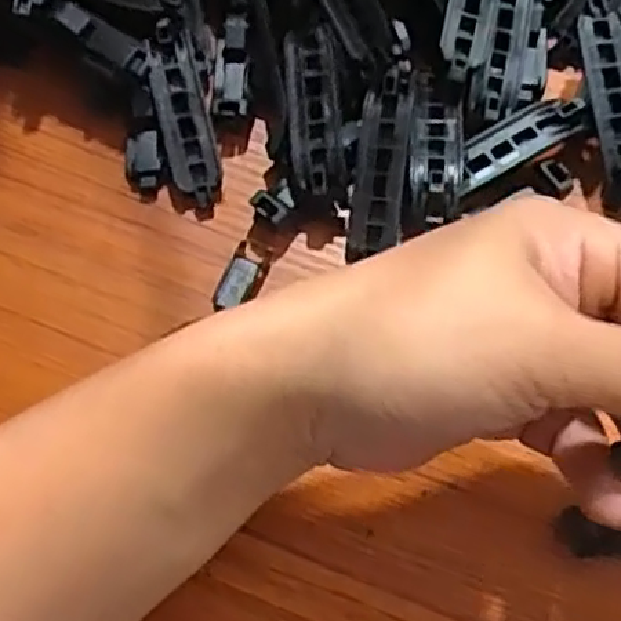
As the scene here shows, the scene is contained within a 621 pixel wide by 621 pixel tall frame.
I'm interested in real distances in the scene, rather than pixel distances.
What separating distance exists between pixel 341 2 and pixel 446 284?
16.3 centimetres

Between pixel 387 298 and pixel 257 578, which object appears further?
pixel 257 578

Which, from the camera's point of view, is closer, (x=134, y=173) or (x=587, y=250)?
(x=587, y=250)

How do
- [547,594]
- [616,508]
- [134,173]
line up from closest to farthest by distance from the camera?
[616,508] < [547,594] < [134,173]

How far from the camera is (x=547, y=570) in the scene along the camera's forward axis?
273 mm

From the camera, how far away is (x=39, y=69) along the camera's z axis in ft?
1.125

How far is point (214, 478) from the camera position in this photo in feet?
0.691

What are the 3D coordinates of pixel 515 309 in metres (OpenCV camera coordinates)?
(0.043, 0.000, 0.180)

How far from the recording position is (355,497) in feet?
0.924

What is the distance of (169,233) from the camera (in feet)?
1.045

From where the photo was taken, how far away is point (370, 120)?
309 millimetres

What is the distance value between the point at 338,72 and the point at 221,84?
0.049 meters

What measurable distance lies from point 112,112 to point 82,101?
0.054 ft

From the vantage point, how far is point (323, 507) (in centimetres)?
28.0

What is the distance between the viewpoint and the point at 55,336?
0.308m

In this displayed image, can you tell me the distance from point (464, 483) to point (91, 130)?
192 millimetres

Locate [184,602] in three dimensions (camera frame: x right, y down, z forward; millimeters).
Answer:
(-40, 92, 273)

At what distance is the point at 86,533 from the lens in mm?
210

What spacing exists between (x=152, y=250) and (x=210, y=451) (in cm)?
12.7

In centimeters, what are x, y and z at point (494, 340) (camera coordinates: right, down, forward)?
(3.8, 0.6, 17.7)

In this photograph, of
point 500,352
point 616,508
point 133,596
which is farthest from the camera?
point 133,596

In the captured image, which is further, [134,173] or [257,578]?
[134,173]
